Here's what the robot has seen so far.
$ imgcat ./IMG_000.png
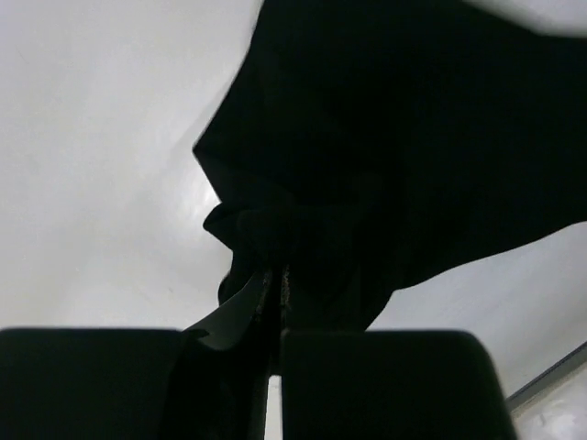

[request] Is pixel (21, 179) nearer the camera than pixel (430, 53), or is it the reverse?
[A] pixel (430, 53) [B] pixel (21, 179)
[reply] A
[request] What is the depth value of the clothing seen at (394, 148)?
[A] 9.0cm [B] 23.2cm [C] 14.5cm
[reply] B
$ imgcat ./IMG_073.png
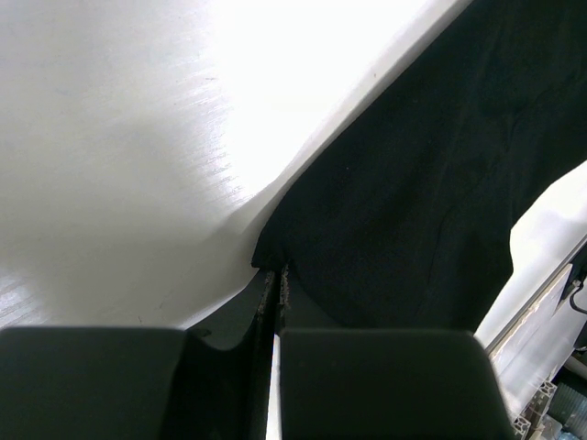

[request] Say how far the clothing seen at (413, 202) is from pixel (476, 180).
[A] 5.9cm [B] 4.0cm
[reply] A
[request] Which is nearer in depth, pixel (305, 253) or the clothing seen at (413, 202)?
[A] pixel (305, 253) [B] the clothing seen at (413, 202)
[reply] A
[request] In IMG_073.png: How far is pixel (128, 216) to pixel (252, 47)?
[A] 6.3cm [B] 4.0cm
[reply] A
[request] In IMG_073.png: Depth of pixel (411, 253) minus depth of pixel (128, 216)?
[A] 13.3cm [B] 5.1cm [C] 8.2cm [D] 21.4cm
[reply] C
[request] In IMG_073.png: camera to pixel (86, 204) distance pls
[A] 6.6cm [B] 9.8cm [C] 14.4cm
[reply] B
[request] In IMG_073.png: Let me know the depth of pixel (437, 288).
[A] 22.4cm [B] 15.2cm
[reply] A
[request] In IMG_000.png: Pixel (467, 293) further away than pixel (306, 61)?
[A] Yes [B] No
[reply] A
